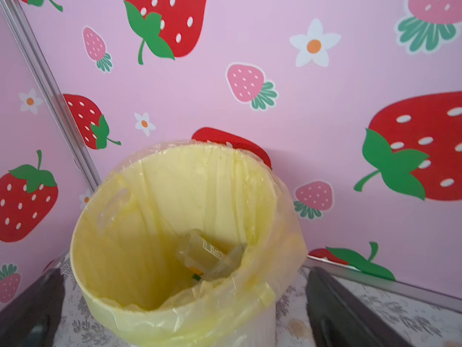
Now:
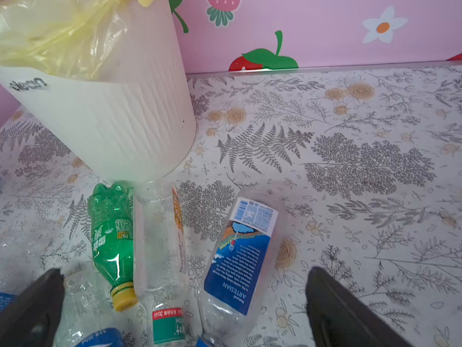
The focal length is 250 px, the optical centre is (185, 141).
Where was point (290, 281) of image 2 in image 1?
out of view
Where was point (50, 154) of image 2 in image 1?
hidden
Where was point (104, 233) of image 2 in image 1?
out of view
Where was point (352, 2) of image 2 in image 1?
out of view
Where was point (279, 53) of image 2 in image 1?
[372, 261]
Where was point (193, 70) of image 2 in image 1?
hidden
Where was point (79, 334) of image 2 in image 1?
out of view
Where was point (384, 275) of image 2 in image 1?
out of view
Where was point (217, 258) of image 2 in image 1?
out of view
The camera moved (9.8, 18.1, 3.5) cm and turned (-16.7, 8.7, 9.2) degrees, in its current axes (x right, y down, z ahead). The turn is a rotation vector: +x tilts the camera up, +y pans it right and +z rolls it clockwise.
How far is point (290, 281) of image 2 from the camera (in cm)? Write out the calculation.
Same point in image 1: out of view, so can't triangulate
Depth ~ 29.3 cm
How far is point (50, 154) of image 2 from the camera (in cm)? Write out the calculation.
Same point in image 1: hidden, so can't triangulate
Depth ~ 55.8 cm
